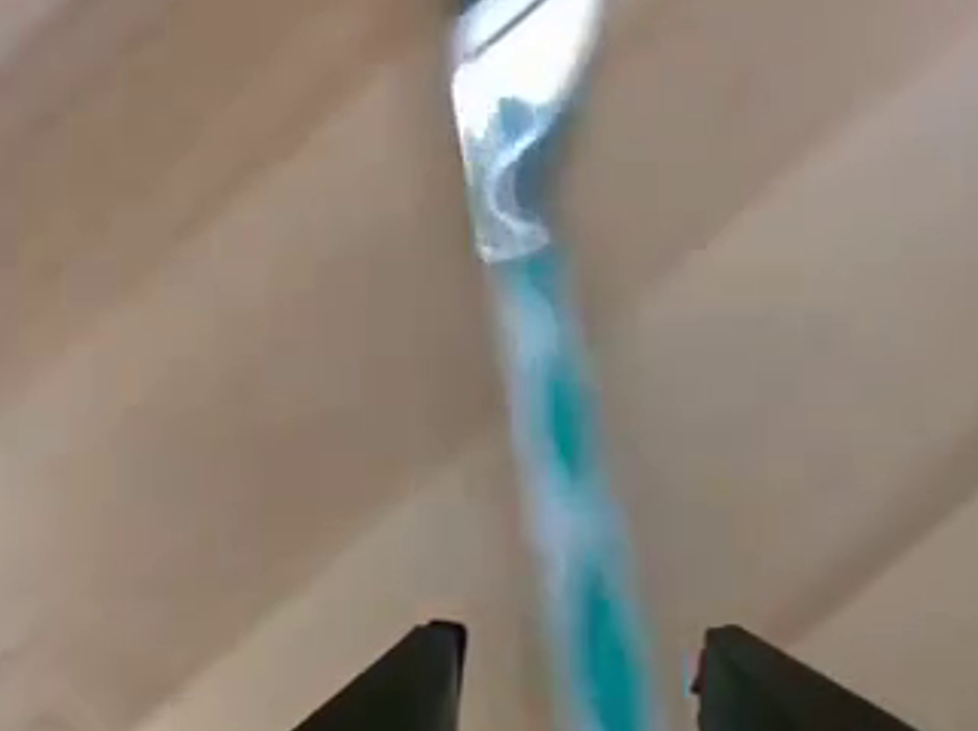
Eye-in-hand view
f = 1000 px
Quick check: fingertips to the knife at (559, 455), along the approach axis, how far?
2.8 centimetres
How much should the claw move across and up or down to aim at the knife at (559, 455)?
left 0.4 centimetres and up 1.7 centimetres
